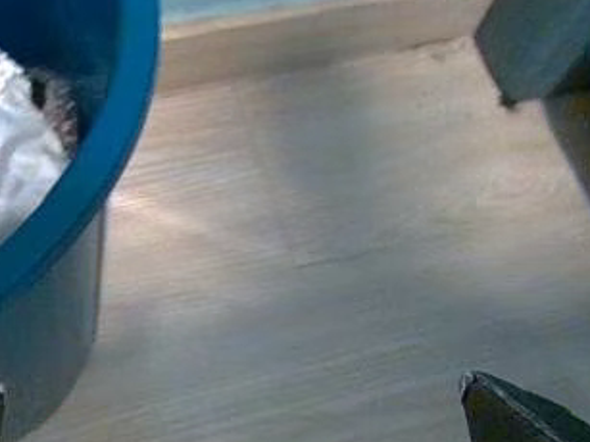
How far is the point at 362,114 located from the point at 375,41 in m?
0.065

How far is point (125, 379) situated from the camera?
535mm

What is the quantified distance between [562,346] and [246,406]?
0.242 metres

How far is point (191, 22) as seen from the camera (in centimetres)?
60.6

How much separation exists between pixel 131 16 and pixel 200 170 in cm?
33.2

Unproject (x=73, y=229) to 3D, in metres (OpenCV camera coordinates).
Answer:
(-0.073, 0.003, 0.254)

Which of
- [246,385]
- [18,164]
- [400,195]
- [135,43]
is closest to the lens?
[135,43]

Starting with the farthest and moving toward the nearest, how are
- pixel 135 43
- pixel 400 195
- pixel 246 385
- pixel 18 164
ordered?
pixel 400 195 → pixel 246 385 → pixel 18 164 → pixel 135 43

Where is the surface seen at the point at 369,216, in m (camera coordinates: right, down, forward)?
(0.056, -0.003, 0.634)

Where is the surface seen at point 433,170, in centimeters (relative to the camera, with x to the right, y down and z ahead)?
(10.9, -4.0, 66.5)

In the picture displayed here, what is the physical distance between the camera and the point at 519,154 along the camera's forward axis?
688mm

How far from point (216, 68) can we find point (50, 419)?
308 mm

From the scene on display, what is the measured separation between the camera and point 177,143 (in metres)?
0.633

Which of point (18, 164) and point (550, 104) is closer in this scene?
point (18, 164)

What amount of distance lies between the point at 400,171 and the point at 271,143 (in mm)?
106

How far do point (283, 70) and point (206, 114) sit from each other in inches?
3.09

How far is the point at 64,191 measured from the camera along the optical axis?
10.02 inches

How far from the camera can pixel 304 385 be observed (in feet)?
1.834

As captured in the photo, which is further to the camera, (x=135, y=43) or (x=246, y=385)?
(x=246, y=385)

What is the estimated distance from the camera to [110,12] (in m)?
0.327

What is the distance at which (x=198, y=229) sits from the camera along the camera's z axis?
0.600 meters

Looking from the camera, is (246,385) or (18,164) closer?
(18,164)

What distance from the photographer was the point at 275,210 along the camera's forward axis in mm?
620
